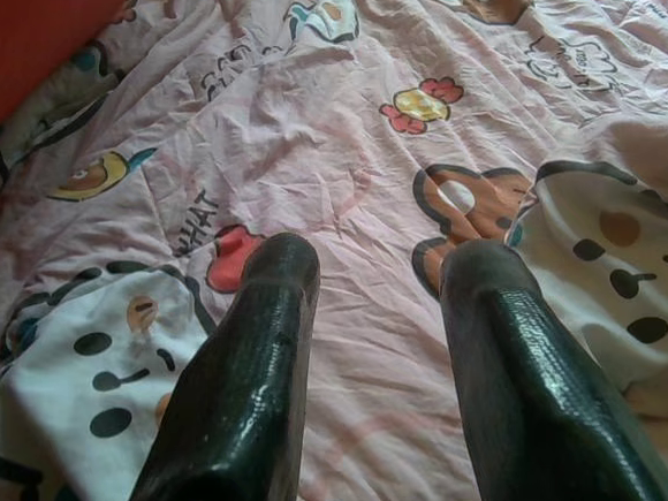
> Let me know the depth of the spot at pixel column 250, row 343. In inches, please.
The camera is 2.5 in from the spot at pixel column 250, row 343.
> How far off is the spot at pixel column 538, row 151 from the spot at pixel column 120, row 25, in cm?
I'd say 44.2 cm.
